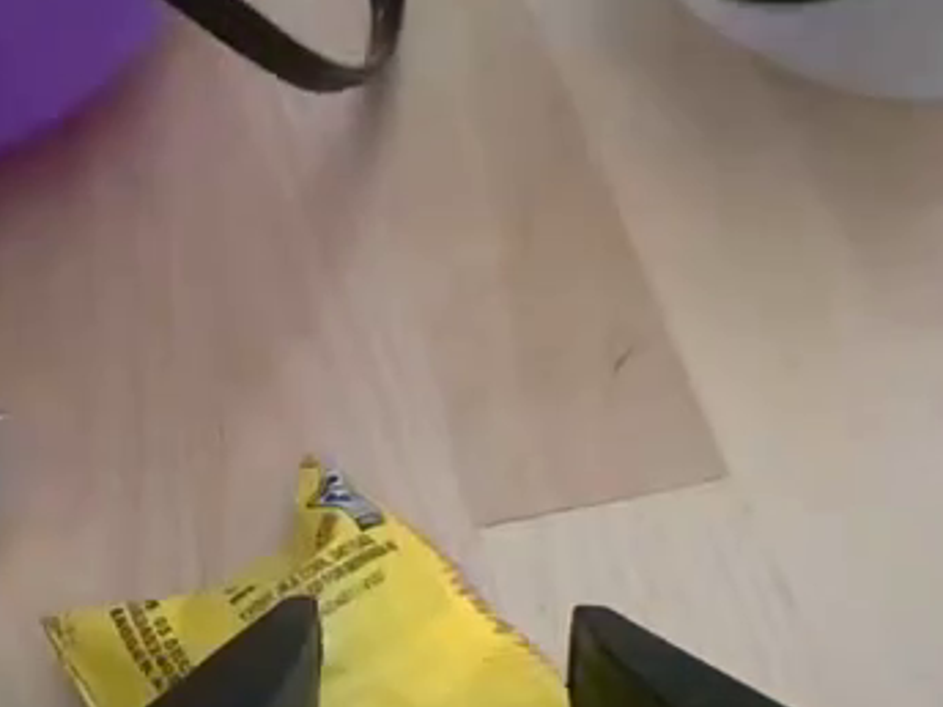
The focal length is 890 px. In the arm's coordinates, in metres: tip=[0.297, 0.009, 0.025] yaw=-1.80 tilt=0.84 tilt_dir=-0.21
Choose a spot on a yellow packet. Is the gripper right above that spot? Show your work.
Yellow packet: at (379, 683)
Spot straight below the gripper: (445, 681)
Error right in the image ~ -0.009 m
Error up in the image ~ 0.000 m
Image right, in the arm's axes = (cos(yaw), sin(yaw)) = (cos(-1.80), sin(-1.80)) = (-0.227, -0.974)
Image up, in the arm's axes = (-sin(yaw), cos(yaw)) = (0.974, -0.227)
Move = error right * image right + error up * image up = -0.009 * (-0.227, -0.974) + 0.000 * (0.974, -0.227) = (0.002, 0.009) m
Goal = tip + move = (0.297, 0.009) + (0.002, 0.009) = (0.299, 0.018) m
Distance to move = sqrt(0.002**2 + 0.009**2) = 0.009 m
Lined up (within 0.02 m)? 0.009 < 0.02, so yes
